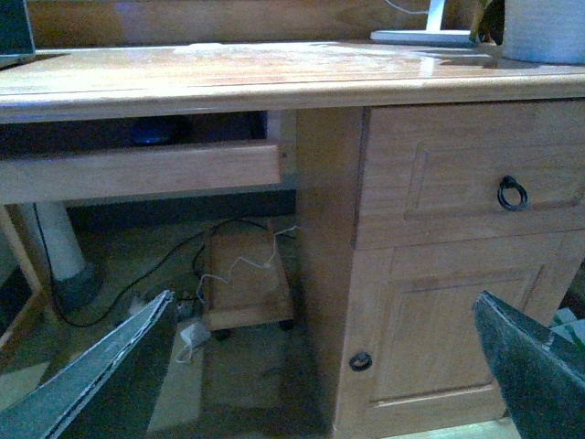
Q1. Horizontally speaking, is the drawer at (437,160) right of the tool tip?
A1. Yes

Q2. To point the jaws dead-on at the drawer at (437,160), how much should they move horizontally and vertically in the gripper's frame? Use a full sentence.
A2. To center the drawer at (437,160) on the tool axis, the gripper moves 17.0 cm to the right and 8.8 cm down.

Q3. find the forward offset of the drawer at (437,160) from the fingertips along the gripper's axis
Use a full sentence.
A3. Projected onto the approach axis, the distance from the fingertips to the drawer at (437,160) comes to 35.4 cm.

